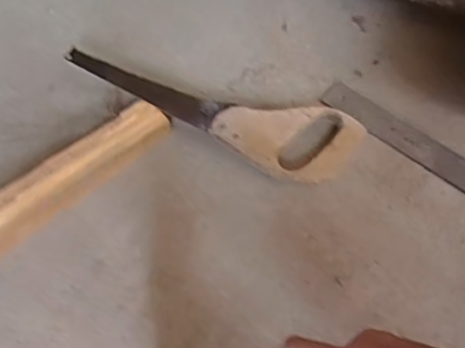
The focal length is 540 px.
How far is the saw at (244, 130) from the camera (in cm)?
60.2
